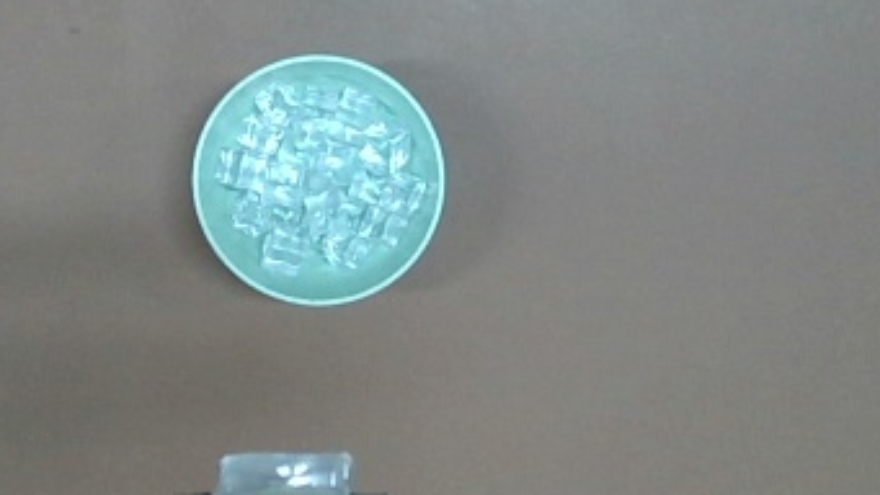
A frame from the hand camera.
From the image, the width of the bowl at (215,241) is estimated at 14 centimeters.
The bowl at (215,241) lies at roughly 55 centimeters from the camera.
